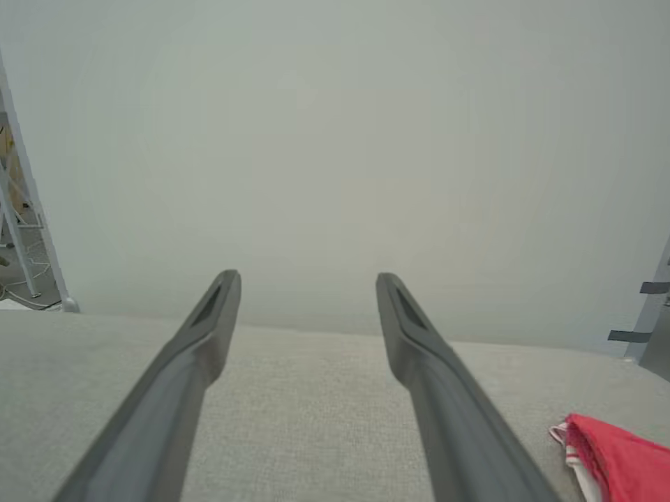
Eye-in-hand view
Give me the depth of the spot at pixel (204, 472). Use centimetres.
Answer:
26.2 centimetres
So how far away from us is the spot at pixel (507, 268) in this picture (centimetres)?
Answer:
60.9 centimetres
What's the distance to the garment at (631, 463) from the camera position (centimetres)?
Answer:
25.8 centimetres
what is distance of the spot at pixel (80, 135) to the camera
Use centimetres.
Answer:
62.8 centimetres
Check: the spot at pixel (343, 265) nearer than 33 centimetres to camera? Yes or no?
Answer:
no
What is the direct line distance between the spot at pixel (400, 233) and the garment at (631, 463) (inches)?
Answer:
16.1 inches
